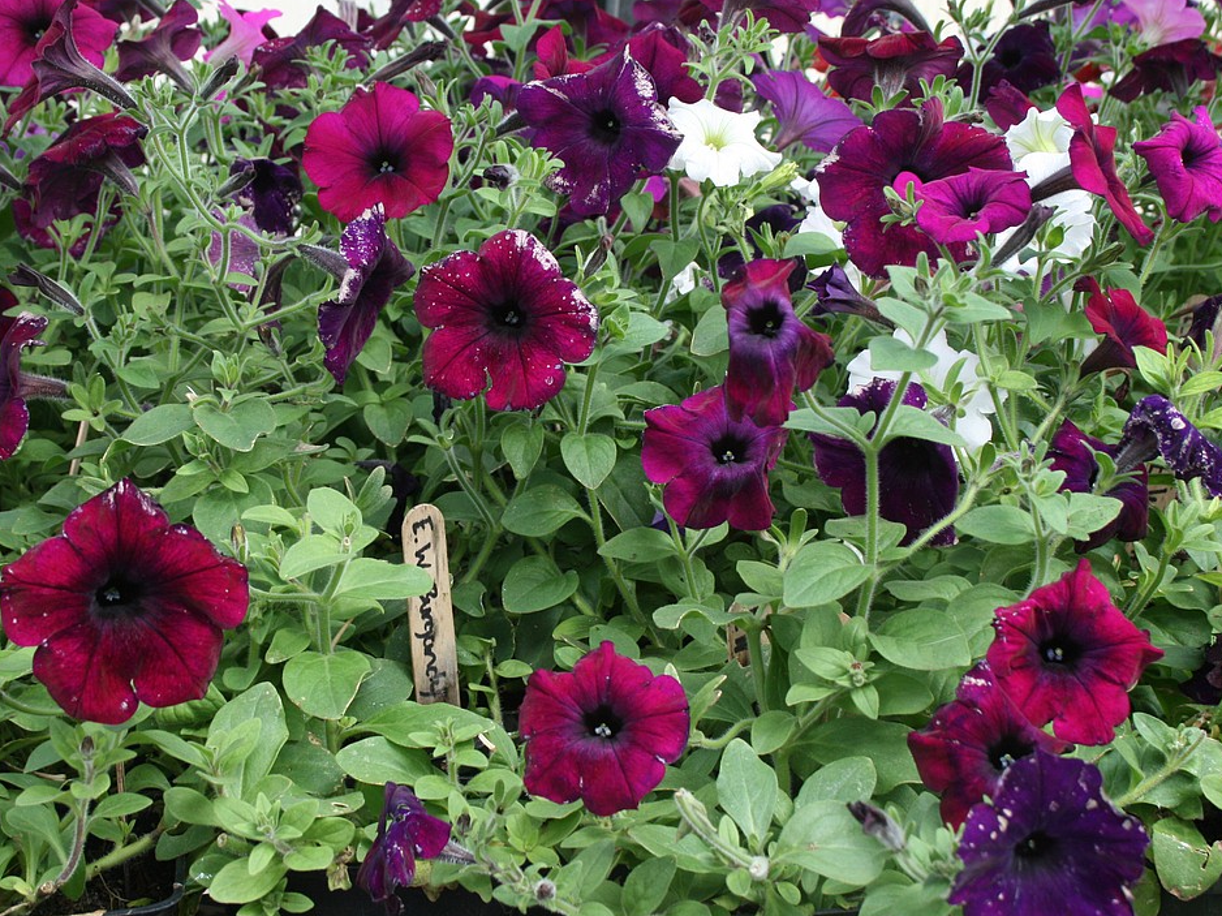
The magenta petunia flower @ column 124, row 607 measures 0.08 m across.
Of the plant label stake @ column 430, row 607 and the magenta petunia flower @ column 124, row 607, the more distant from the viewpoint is the plant label stake.
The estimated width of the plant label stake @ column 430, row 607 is 0.02 m.
